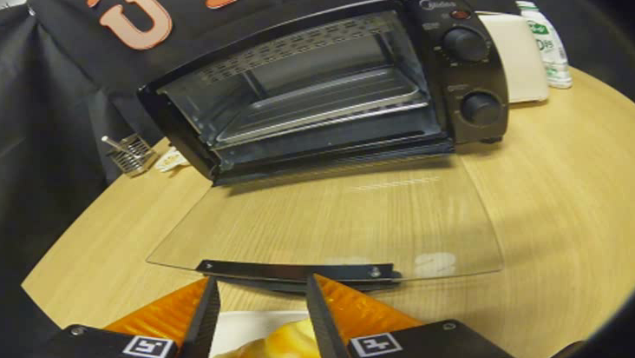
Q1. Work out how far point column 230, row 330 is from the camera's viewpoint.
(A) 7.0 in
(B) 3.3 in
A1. (A)

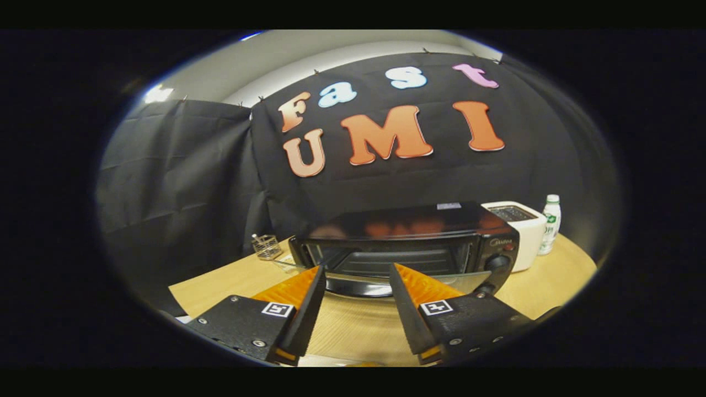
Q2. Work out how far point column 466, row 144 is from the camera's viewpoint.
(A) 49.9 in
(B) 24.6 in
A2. (B)

